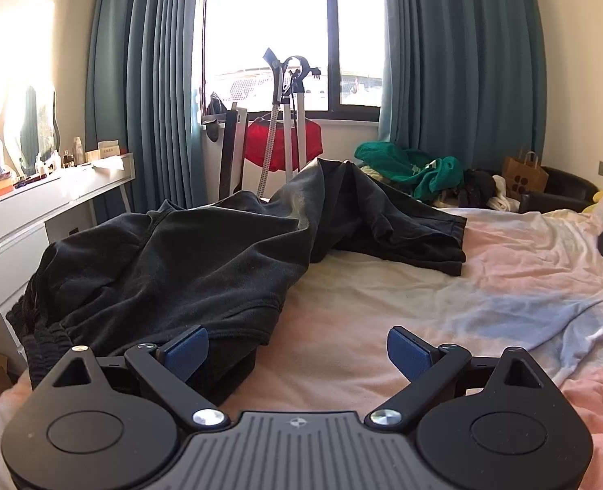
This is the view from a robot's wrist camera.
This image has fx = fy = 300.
<question>distance camera the spot at (124, 37)
A: 2.2 ft B: 4.5 ft</question>
<answer>B: 4.5 ft</answer>
<question>Which is farther away in this picture, the spot at (363, 365) or the spot at (170, 186)?
A: the spot at (363, 365) B: the spot at (170, 186)</question>
<answer>B: the spot at (170, 186)</answer>
<question>What distance is the spot at (124, 154) from the camera at?
A: 1.8 ft B: 5.3 ft C: 3.1 ft</question>
<answer>B: 5.3 ft</answer>
<question>please estimate depth for the spot at (460, 83)
A: 3.3 ft B: 4.9 ft</question>
<answer>B: 4.9 ft</answer>
